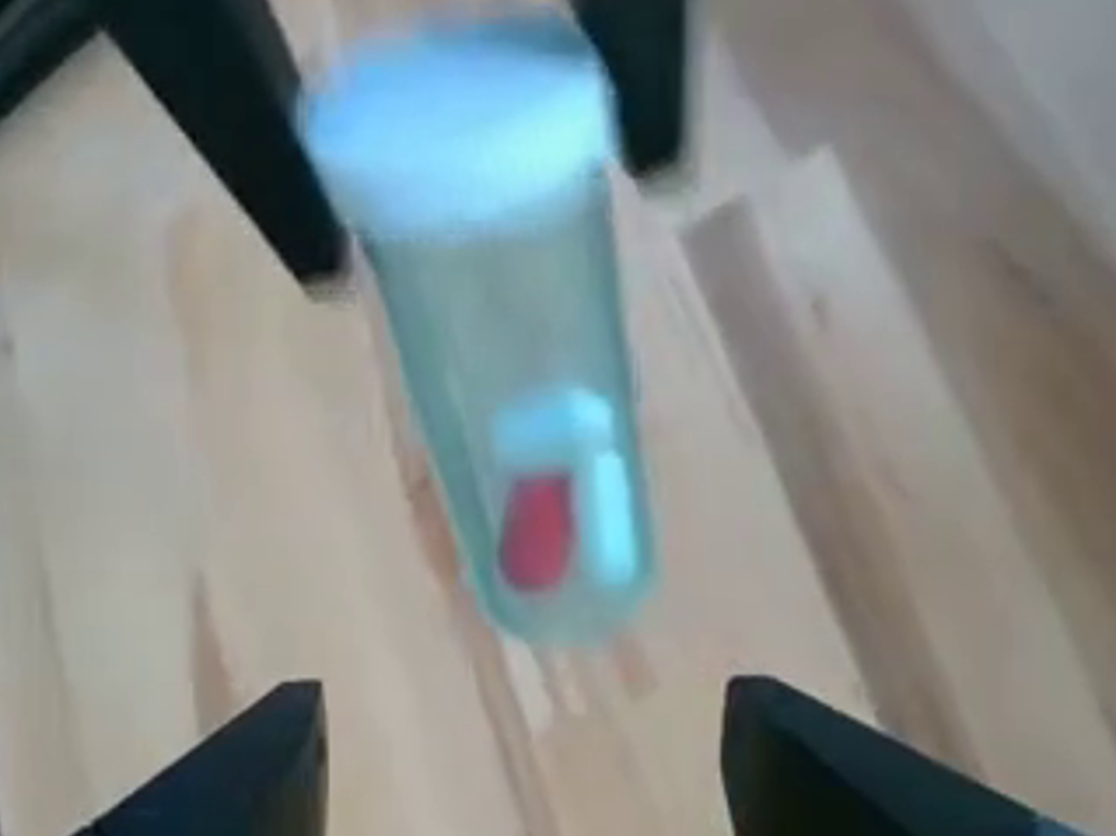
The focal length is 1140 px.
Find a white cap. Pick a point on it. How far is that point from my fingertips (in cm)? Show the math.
Where the fingertips would meet: pixel (545, 721), depth ≈ 10.9 cm
White cap: pixel (463, 106), depth ≈ 10.3 cm
Forward = object depth - fingertip depth = 10.3 - 10.9 = -0.6 cm
Right of the fingertips ≈ -0.8 cm
Down from the fingertips ≈ -5.7 cm
Total distance = sqrt(forward^2 + right^2 + down^2) = sqrt((-0.6)^2 + (-0.8)^2 + (-5.7)^2) = 5.8 cm
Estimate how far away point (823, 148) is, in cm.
28.7
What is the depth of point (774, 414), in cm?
28.4
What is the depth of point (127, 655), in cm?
39.8
